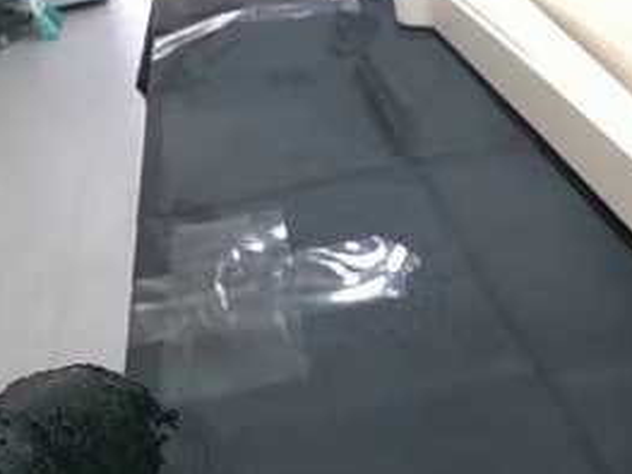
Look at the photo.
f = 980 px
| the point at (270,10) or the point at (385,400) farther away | point at (270,10) |
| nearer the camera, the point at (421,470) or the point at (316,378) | point at (421,470) |
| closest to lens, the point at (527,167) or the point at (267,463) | point at (267,463) |
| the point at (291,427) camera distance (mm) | 337 |
